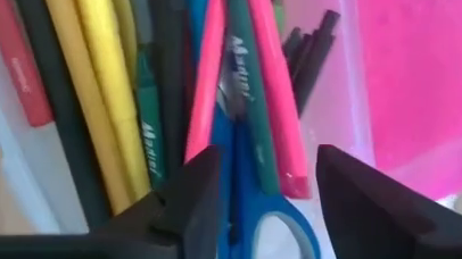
> Up or down in my own frame, to aim at the blue-handled scissors at 269,235?
down
> What's the forward offset of the blue-handled scissors at 269,235 from the fingertips along the tool axis? Use m.
approximately 0.025 m
